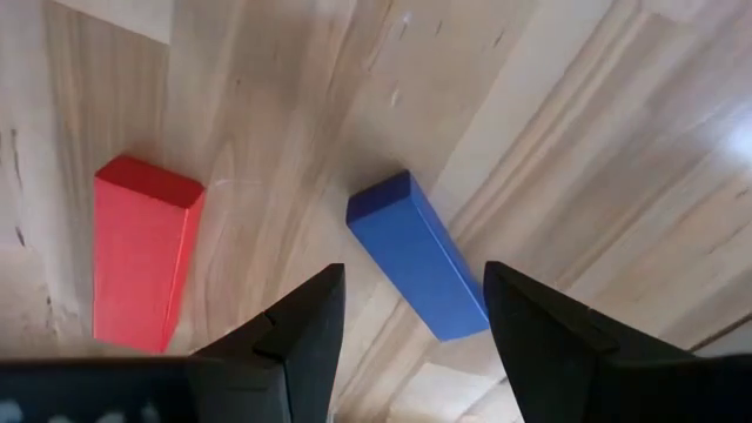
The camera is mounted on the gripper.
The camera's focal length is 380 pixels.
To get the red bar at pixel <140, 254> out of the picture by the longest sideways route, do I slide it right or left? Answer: Right
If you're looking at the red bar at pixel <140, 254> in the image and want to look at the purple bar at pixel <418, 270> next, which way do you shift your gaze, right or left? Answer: Right
